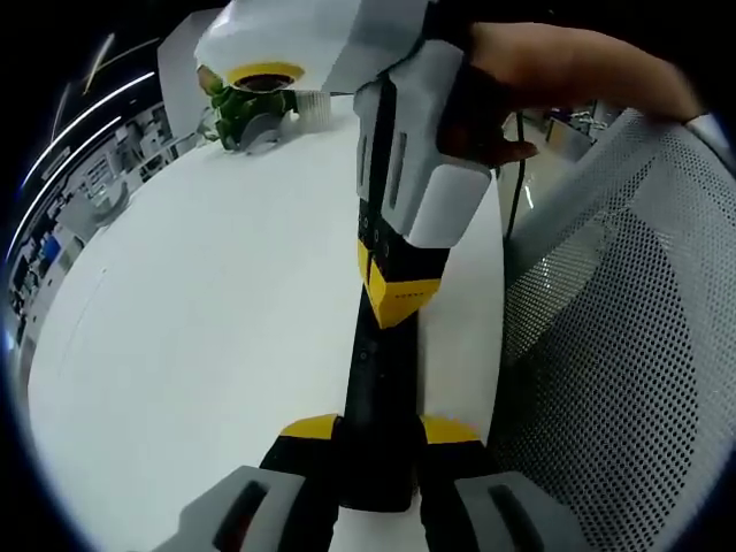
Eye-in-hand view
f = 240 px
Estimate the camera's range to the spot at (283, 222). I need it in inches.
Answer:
9.2 in
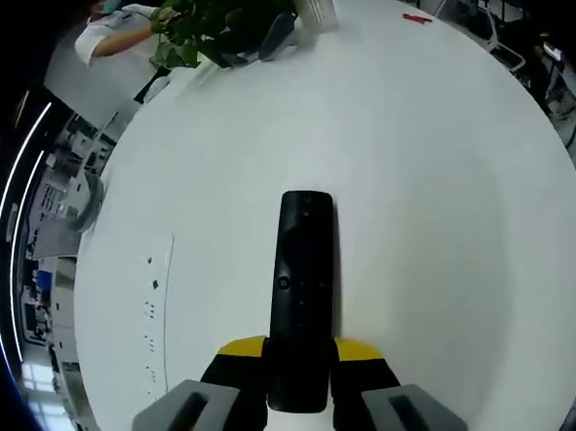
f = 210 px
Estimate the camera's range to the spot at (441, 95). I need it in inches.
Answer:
6.5 in
